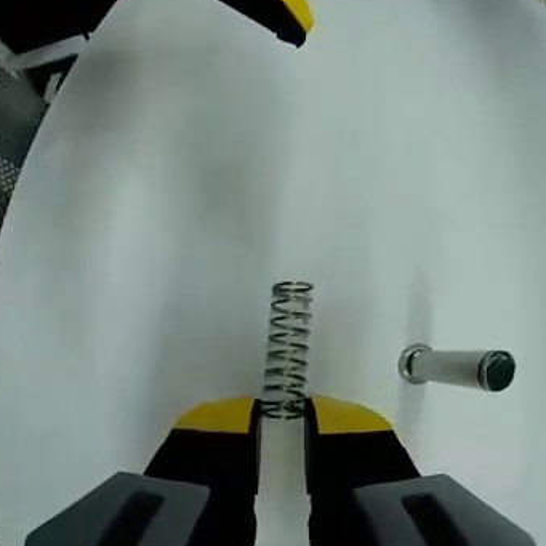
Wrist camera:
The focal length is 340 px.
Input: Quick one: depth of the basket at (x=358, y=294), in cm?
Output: basket not found
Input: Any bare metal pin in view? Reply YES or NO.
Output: YES
